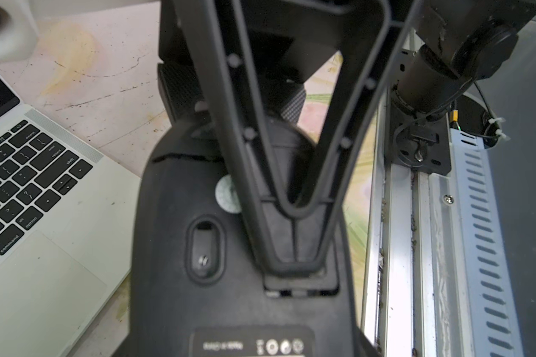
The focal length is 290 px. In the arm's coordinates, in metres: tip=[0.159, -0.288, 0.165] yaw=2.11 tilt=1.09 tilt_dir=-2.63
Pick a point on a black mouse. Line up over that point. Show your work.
Black mouse: at (176, 337)
Spot straight below the gripper: (242, 328)
Error right in the picture: about -0.016 m
Error up in the picture: about -0.007 m
Picture right, in the arm's axes = (cos(yaw), sin(yaw)) = (cos(2.11), sin(2.11)) = (-0.513, 0.858)
Picture up, in the arm's axes = (-sin(yaw), cos(yaw)) = (-0.858, -0.513)
Move = error right * picture right + error up * picture up = -0.016 * (-0.513, 0.858) + (-0.007) * (-0.858, -0.513) = (0.014, -0.010) m
New position = tip + move = (0.159, -0.288) + (0.014, -0.010) = (0.173, -0.298) m
Distance to move = sqrt(0.014^2 + (-0.010)^2) = 0.017 m
Lined up before the move (within 0.02 m)? 0.017 < 0.02, so yes
